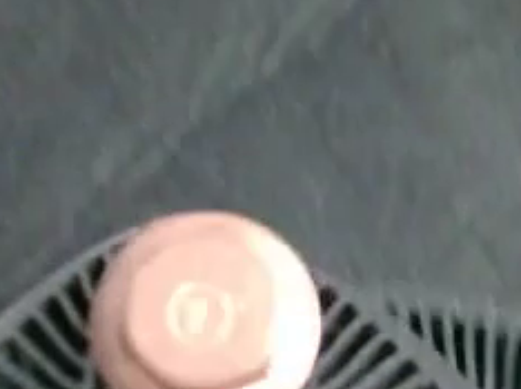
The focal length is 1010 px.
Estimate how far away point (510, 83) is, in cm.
29.9
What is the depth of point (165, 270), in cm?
10.4
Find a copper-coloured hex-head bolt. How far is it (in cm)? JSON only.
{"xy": [203, 305], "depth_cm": 10.1}
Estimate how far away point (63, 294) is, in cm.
11.1
